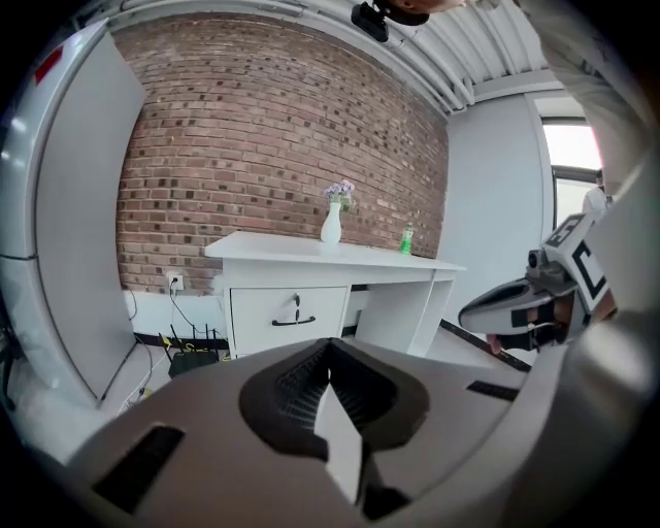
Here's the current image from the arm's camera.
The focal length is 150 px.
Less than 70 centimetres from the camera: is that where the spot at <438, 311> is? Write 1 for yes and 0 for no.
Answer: 0
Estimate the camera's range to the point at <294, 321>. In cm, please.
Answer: Maybe 37.7 centimetres.
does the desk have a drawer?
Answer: yes, on its left side
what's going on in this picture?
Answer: a gripper's view of a room with a white desk against a brick wall, with a vase of flowers and a green item on top, a big pale cabinet or fridge to the left and another handheld gripper to the right.
